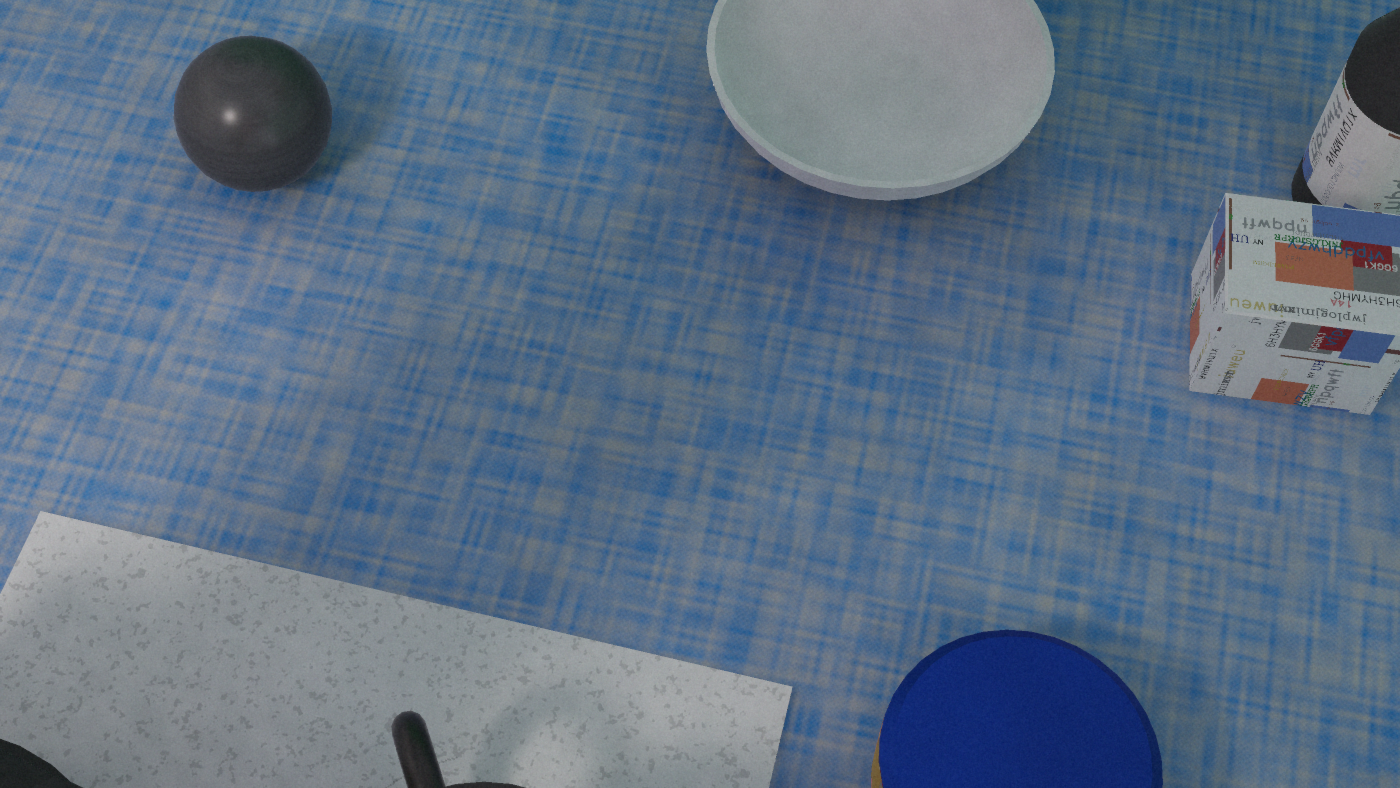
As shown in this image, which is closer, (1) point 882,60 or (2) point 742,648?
(2) point 742,648

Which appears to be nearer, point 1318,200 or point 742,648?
point 742,648

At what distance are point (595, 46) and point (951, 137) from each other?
5.76 inches

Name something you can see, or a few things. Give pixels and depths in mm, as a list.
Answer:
- ball [252, 113]: 661 mm
- box [1296, 304]: 624 mm

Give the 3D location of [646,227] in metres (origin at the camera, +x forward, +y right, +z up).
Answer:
(0.700, -0.020, 0.062)

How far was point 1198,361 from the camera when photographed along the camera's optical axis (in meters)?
0.656

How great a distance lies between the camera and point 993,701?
566 mm

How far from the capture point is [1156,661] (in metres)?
0.612

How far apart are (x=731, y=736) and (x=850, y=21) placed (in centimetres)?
30.3

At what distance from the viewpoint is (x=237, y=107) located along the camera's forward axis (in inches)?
25.99

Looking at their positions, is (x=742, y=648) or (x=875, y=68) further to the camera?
(x=875, y=68)

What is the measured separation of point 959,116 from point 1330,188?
0.140 metres

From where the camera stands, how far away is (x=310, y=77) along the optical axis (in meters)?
0.677

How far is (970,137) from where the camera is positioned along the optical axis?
716mm

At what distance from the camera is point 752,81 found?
0.723 metres

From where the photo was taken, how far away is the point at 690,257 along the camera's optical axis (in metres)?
0.693

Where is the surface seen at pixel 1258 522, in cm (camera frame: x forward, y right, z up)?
(63.9, 19.1, -4.4)

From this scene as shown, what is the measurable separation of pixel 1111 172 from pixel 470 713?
1.051ft
